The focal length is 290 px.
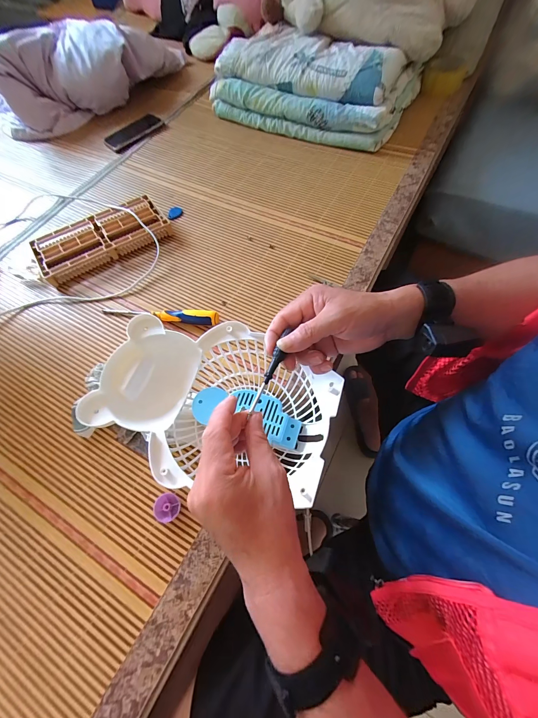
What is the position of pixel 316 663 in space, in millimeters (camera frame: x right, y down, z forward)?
(34, 214, 207)

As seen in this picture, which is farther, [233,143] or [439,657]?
[233,143]

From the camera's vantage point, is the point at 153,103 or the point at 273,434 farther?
the point at 153,103

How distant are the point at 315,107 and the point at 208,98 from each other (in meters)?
0.37

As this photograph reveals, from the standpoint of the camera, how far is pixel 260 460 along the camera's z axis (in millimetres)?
261

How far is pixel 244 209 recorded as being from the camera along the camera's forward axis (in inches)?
26.45

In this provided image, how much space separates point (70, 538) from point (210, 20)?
61.84 inches

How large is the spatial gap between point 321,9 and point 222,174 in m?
0.49

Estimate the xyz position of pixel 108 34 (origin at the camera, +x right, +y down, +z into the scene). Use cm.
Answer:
(-44.9, -90.8, 82.3)

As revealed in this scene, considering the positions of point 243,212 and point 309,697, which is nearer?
point 309,697

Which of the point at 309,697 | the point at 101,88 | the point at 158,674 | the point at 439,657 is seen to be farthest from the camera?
the point at 101,88

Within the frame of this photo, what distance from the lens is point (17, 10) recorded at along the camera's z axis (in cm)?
152.6

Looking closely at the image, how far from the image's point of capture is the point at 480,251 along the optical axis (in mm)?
861

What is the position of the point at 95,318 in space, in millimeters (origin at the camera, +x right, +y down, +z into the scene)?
(-328, -77, 555)

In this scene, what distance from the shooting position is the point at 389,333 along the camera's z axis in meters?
0.34

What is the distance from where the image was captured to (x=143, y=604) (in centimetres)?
36.1

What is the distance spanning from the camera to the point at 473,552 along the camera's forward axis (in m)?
0.21

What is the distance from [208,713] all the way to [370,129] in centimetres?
106.1

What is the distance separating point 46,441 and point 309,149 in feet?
2.78

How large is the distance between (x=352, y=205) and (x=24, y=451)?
76.4 cm

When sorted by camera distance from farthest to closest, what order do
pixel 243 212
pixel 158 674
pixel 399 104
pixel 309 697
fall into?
pixel 399 104, pixel 243 212, pixel 158 674, pixel 309 697

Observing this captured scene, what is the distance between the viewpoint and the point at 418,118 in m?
0.80

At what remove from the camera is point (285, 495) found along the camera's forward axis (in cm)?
24.3
